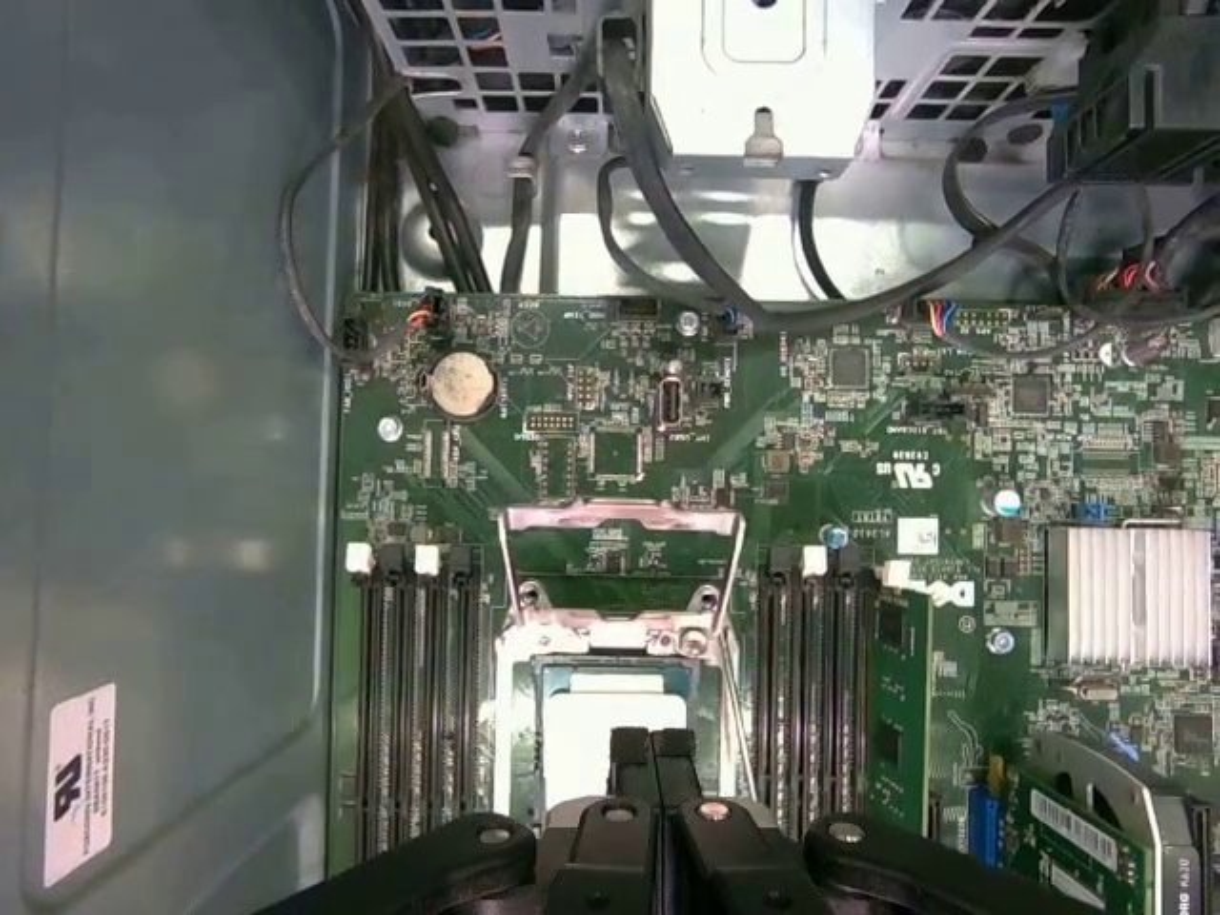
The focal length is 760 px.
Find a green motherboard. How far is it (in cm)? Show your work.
Location: (862, 487)
Opposite edges: (336, 583), (1074, 583)
Span in the image = 1074 − 336 = 738 px
Actual span ≈ 22.8 cm
Distance from the camera = focal length × actual span ÷ span in the image = 760 × 22.8 ÷ 738 = 23.5 cm
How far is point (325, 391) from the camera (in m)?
0.23
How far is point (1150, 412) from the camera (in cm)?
23.9
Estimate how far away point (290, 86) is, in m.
0.20
